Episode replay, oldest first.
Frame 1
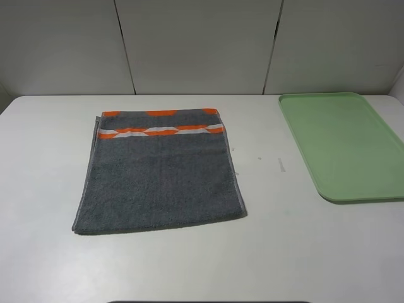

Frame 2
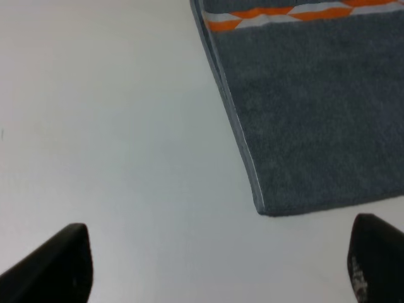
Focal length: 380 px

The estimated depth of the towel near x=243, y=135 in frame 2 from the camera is 0.379 m.
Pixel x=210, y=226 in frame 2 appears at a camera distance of 0.358 m.
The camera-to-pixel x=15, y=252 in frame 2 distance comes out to 0.336 m.
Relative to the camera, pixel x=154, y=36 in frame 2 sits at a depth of 0.468 m.
